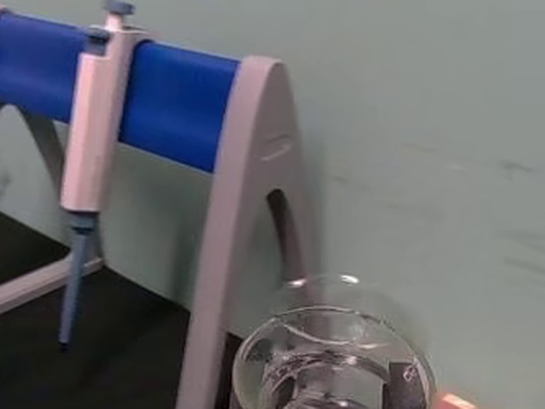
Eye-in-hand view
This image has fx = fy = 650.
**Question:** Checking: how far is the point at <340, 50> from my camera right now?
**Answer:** Depth: 433 mm.

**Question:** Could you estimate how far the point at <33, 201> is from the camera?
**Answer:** About 753 mm.

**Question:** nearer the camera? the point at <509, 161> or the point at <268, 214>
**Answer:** The point at <509, 161> is nearer the lens.

